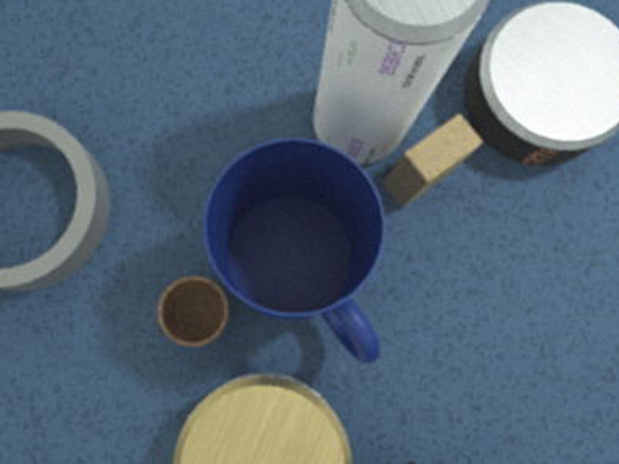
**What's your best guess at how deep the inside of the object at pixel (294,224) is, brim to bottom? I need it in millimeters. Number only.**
84

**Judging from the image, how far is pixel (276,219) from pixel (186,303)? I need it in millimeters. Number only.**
68

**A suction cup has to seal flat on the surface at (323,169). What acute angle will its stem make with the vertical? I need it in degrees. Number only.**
89

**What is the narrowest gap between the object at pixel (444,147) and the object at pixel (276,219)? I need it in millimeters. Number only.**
33

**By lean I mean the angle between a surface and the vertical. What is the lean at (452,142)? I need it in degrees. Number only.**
90

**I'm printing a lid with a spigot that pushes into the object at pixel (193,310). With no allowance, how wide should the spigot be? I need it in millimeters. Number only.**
31

